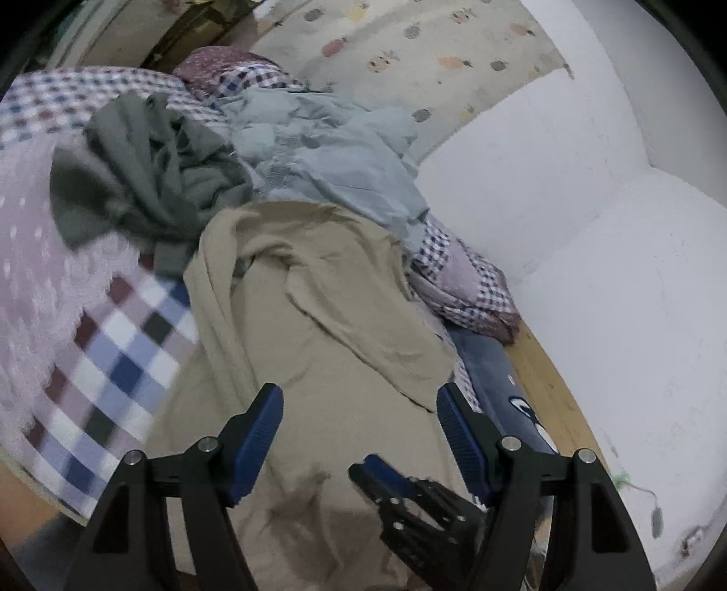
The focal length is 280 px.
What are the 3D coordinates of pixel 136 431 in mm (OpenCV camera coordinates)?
(-172, 90, 154)

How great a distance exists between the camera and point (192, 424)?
18.6 cm

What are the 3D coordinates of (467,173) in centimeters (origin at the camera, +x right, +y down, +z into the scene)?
(60.6, -78.1, 131.7)

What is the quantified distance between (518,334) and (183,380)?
1.666m

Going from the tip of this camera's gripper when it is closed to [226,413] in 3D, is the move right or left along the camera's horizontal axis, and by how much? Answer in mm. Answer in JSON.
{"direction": "left", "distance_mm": 111}

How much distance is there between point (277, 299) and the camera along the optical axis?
0.339 m

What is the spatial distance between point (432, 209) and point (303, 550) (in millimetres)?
1555

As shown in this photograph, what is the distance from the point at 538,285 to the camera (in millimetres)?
1602

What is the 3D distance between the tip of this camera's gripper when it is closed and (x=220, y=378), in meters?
0.151

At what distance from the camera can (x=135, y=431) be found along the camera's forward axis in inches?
6.01

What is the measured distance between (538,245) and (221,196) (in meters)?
1.911

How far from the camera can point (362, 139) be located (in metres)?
0.660

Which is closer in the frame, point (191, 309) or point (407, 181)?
point (191, 309)

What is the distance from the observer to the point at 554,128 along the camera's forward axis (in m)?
1.091

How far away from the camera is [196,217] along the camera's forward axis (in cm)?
23.7

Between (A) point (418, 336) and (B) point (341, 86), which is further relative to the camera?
(B) point (341, 86)

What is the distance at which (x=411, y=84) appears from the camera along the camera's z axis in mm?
1032

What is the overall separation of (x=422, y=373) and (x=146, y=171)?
58.1 cm

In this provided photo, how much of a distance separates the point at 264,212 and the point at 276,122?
440mm

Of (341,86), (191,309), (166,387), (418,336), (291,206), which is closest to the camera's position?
(166,387)

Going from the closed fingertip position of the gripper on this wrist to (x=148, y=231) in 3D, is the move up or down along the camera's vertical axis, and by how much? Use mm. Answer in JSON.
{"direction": "up", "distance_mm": 116}

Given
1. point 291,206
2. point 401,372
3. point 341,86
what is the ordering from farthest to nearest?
point 341,86 → point 401,372 → point 291,206

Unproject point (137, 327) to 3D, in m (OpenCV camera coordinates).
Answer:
(-0.179, 0.009, 0.177)

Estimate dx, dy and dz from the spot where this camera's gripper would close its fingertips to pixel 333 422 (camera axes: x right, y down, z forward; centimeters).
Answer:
(-2.7, 8.6, 17.1)

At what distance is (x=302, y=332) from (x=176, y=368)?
6.86 inches

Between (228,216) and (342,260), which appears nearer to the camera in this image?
(228,216)

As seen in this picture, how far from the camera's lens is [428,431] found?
0.476 m
